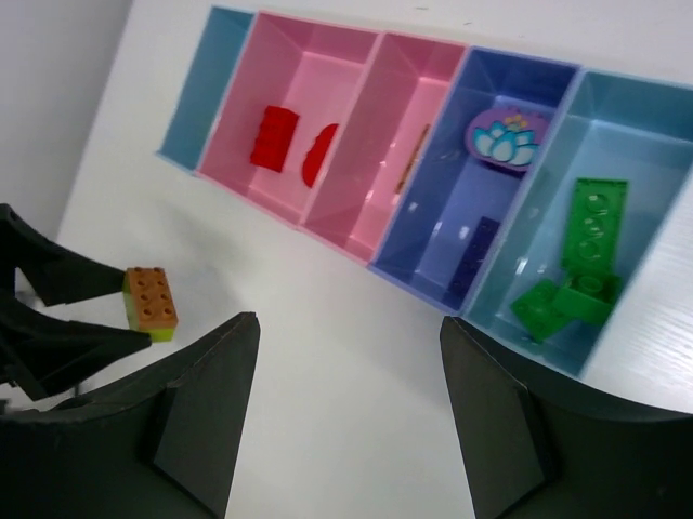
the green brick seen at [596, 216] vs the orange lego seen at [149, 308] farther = orange lego
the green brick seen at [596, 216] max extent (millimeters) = 61
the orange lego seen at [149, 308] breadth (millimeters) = 40
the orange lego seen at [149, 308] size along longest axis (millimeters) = 66
